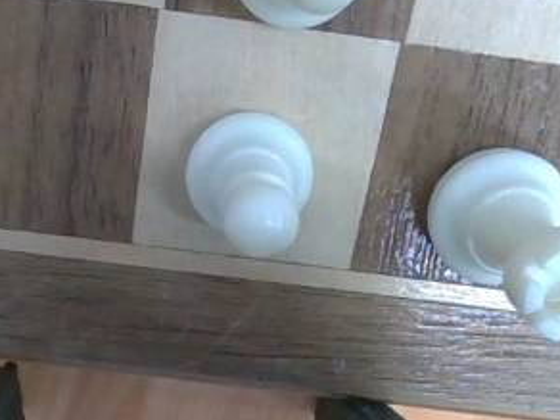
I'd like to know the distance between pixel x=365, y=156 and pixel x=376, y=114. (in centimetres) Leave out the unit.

0.6

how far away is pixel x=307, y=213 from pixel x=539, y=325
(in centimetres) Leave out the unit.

3.3

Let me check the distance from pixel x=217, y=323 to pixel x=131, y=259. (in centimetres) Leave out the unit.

1.6

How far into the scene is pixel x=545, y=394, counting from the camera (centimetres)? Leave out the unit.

12.9

